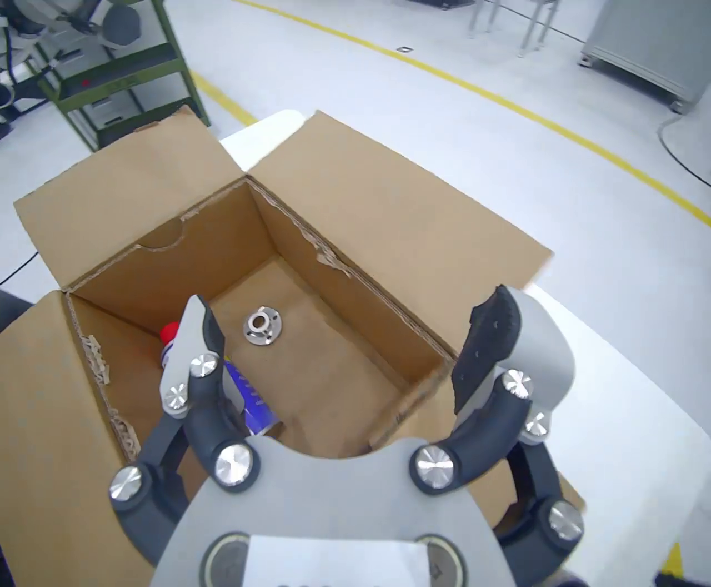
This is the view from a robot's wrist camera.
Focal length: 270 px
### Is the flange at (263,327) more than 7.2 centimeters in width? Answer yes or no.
no

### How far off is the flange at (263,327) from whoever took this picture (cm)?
36.5 centimeters

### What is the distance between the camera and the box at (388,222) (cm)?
24.6 centimeters

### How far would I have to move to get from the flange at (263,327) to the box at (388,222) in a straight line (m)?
0.226 meters

